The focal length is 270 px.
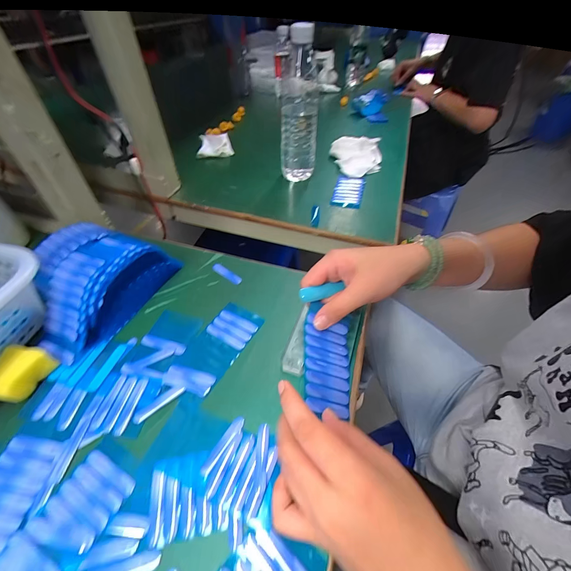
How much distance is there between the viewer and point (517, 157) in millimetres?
1096

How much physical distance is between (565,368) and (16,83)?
587 millimetres

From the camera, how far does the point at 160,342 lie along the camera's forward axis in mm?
306

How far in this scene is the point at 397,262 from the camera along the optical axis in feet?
0.88

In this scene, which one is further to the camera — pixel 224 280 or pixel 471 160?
pixel 471 160

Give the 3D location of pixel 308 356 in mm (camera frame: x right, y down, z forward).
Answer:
(22, 66, 256)

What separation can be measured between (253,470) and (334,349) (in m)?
0.13

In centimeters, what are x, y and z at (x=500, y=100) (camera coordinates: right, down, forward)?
(70.1, -60.2, 89.1)

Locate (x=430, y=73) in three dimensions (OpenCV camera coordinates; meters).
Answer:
(0.594, -0.867, 1.118)

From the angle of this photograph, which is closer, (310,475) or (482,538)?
(310,475)

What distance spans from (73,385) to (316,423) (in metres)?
0.25

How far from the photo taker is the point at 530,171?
1.15 m

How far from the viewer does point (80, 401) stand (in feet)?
0.86

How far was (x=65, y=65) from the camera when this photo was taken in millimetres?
383

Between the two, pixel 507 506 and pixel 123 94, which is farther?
pixel 123 94

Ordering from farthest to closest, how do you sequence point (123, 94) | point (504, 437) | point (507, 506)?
point (123, 94) → point (504, 437) → point (507, 506)

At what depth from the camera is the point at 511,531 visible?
211 millimetres

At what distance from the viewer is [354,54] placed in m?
1.16

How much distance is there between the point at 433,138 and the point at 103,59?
3.508 feet

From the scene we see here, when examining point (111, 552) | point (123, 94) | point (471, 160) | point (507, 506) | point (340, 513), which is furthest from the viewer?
point (471, 160)

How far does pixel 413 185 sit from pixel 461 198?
0.832ft

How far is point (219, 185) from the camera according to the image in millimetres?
712

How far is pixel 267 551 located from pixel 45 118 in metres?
0.47
